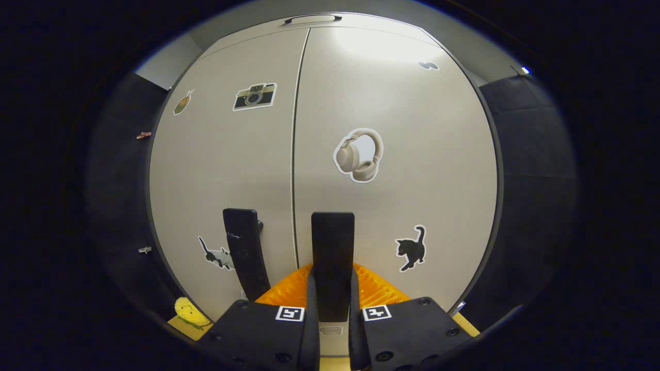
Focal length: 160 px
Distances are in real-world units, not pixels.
pixel [353, 118] distance from pixel [304, 87]	7.3 cm
distance camera to pixel [304, 165]	13.9 cm
estimated depth of pixel [314, 109]	13.2 cm
pixel [309, 94]–pixel [314, 165] distance	9.4 cm
measured depth of pixel [314, 165]	14.0 cm
measured distance pixel [304, 165] to pixel [281, 148]	3.0 cm
